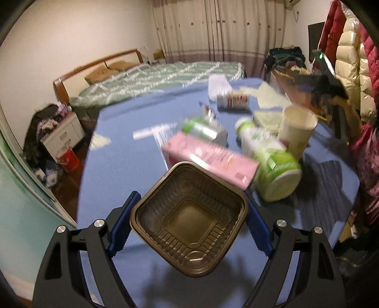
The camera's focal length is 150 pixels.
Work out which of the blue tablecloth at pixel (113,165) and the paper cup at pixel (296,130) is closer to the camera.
paper cup
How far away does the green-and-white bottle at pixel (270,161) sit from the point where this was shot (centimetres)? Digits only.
14.8
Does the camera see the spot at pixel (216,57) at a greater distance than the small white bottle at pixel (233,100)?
Yes
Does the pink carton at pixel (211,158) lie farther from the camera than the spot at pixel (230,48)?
No
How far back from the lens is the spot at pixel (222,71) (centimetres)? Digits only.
140.2
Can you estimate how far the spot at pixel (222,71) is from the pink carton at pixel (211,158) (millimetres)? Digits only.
1595
